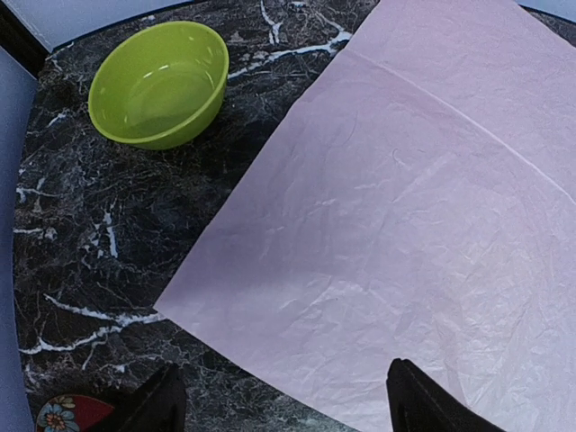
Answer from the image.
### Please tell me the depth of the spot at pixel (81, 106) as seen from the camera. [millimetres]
255 millimetres

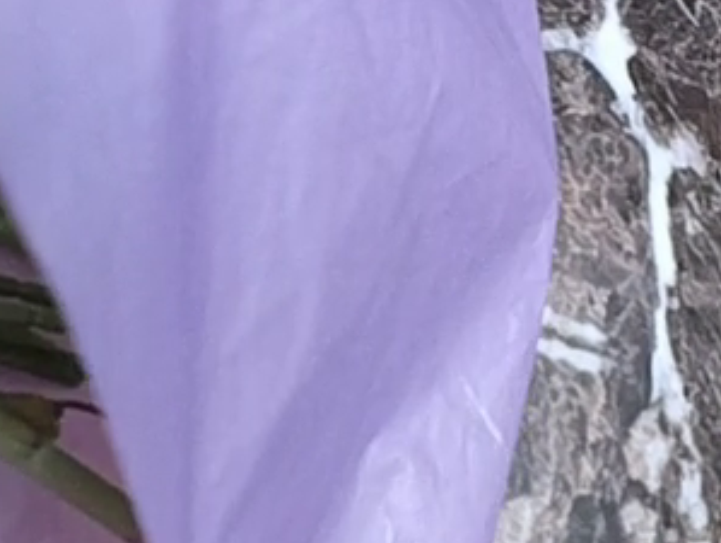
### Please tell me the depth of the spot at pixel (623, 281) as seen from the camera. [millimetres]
152 millimetres

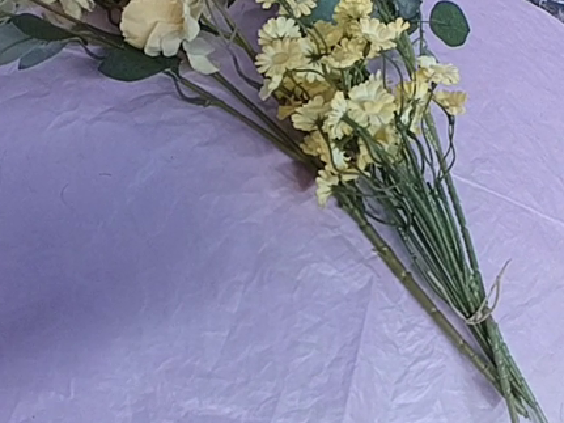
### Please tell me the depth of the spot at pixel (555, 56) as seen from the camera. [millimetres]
393 millimetres

